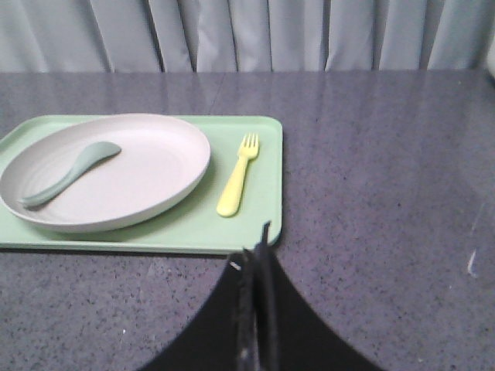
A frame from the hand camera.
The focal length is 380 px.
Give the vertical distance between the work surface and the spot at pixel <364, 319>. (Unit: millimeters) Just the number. 0
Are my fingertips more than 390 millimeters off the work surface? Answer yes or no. no
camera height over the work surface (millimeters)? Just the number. 251
